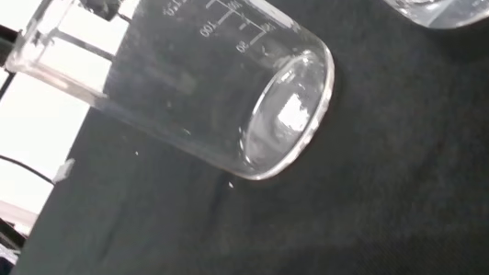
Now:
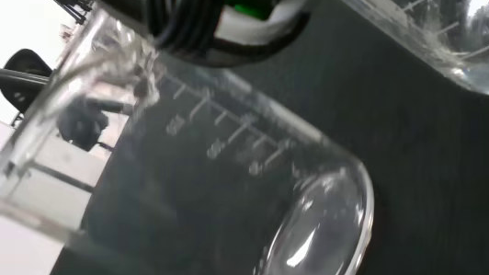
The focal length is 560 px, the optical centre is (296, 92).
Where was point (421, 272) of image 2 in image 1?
[357, 132]
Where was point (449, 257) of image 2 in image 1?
[378, 121]
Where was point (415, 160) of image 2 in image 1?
[370, 47]
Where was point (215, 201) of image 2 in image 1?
[206, 71]
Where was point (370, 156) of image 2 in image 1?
[338, 42]
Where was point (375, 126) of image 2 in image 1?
[346, 16]
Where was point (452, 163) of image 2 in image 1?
[394, 50]
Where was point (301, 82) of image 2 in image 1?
out of view
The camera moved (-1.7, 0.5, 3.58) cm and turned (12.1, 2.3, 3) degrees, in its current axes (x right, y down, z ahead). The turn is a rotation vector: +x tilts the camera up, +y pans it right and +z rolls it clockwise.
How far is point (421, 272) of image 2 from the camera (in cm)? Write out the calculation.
In image 1: (357, 132)
Lens distortion: small
Without the rotation = (357, 132) rotated by (-12.1, -2.3, -3) degrees = (341, 251)
Disparity in x = 341 - 421 = -80 px
Pixels from centre = 341 - 296 = 45 px
Depth = (focal length * move right - pixels from centre * move ahead) / disparity = (560 * (-1.7) - 45 * 3.58) / (-80) = (-952 - 161.1) / (-80) = -1113.1 / (-80) = 13.9 cm
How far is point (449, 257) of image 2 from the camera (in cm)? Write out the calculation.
In image 1: (378, 121)
Lens distortion: small
Without the rotation = (378, 121) rotated by (-12.1, -2.3, -3) degrees = (362, 238)
Disparity in x = 362 - 449 = -87 px
Pixels from centre = 362 - 296 = 66 px
Depth = (focal length * move right - pixels from centre * move ahead) / disparity = (560 * (-1.7) - 66 * 3.58) / (-87) = (-952 - 236.28) / (-87) = -1188.28 / (-87) = 13.7 cm
